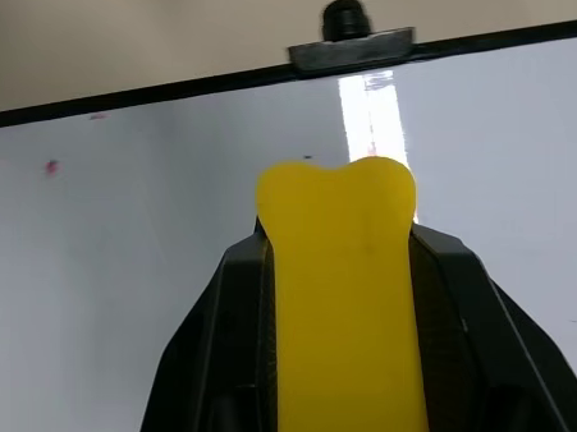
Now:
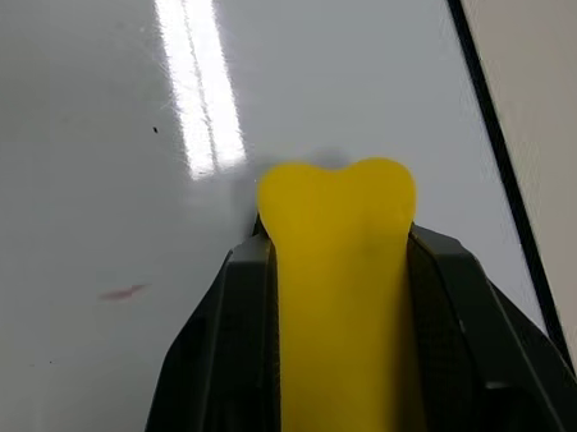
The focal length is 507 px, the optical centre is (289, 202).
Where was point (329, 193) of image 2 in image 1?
moved
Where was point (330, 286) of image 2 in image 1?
moved
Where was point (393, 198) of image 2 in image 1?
moved
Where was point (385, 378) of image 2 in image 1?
moved
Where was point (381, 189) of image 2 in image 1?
moved
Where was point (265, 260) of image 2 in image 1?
on the gripper
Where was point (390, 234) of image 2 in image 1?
moved
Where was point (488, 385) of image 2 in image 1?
on the gripper
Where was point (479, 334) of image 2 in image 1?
on the gripper
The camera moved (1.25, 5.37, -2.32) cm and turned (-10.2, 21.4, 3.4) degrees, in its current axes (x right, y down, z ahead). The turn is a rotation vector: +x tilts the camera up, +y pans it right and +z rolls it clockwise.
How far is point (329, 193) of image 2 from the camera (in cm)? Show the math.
Match in image 1: it moved, so can't triangulate
Depth ≈ 9.4 cm
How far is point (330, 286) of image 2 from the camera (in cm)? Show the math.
Match in image 1: it moved, so can't triangulate
Depth ≈ 8.9 cm
